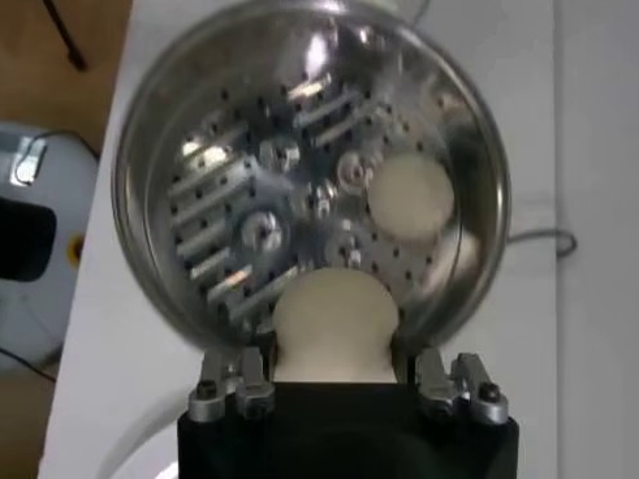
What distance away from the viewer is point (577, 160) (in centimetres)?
58.3

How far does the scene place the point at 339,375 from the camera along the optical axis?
234mm

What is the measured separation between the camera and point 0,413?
1.14 metres

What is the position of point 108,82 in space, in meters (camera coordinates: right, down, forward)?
(-0.652, -0.484, 1.301)

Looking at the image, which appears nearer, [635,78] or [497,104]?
[635,78]

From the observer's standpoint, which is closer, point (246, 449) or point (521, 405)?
point (246, 449)

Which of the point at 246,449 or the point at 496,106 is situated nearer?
the point at 246,449

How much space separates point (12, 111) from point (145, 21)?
1.00 metres

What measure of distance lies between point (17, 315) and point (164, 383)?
26.83 inches

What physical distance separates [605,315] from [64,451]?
62.4 centimetres

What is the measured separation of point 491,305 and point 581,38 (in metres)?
0.41

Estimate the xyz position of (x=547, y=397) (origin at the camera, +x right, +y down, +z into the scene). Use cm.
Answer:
(28.2, 19.6, 52.7)

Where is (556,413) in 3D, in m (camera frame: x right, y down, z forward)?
(0.293, 0.215, 0.526)

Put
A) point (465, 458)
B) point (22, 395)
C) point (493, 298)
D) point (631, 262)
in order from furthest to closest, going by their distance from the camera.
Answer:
point (22, 395), point (493, 298), point (631, 262), point (465, 458)

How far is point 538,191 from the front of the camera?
57.7 cm

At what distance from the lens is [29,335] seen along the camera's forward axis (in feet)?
3.06

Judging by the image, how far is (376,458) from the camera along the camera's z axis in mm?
126

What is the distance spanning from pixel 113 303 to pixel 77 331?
4.9 cm

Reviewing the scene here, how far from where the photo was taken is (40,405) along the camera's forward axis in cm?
115.2

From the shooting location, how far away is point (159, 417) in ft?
1.54

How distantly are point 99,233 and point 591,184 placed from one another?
61.4 cm

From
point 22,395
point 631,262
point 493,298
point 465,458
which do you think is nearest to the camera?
point 465,458

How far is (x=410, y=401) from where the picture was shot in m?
0.15
